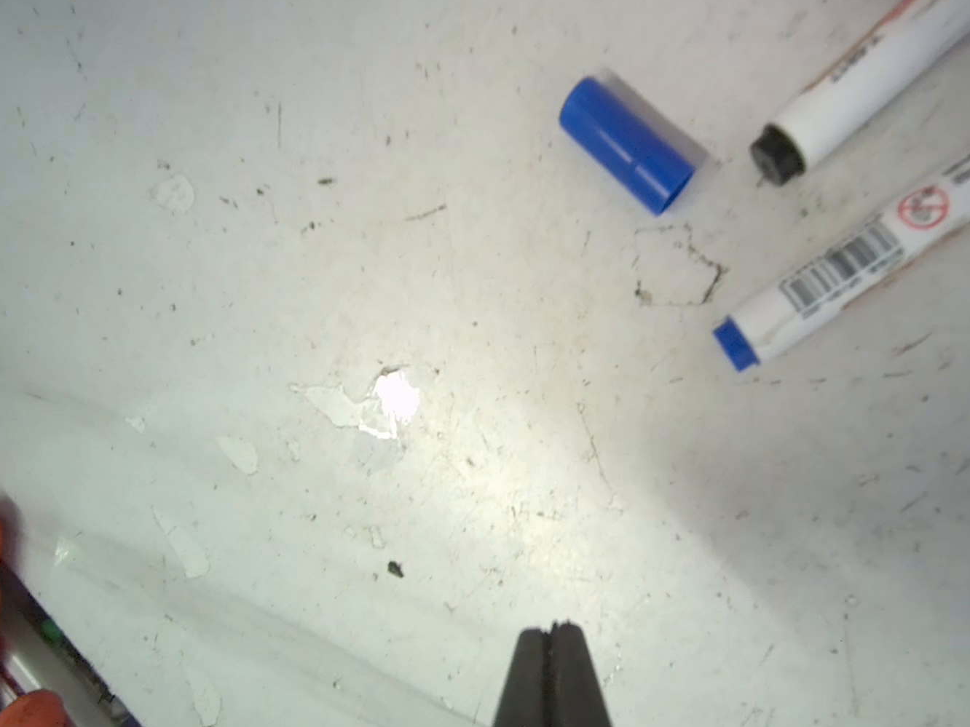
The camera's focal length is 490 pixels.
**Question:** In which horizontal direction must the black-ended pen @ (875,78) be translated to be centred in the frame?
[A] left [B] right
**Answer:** A

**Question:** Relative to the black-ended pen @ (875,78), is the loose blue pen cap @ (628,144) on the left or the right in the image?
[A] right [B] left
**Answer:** B

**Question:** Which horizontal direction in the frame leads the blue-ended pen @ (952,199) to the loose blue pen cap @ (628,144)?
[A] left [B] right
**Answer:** A

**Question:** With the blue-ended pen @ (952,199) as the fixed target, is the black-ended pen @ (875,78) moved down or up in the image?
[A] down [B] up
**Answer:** A

